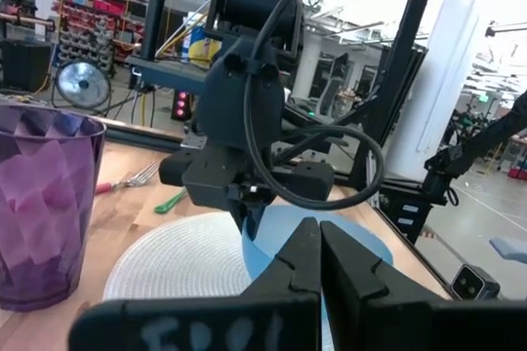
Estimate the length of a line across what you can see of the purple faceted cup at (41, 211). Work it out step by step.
True span ≈ 14.7 cm
Opposite edges: (41, 108), (41, 308)
Apparent span = 308 − 108 = 200 px
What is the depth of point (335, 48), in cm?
420.7
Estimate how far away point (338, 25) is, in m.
4.25
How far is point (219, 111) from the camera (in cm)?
23.2
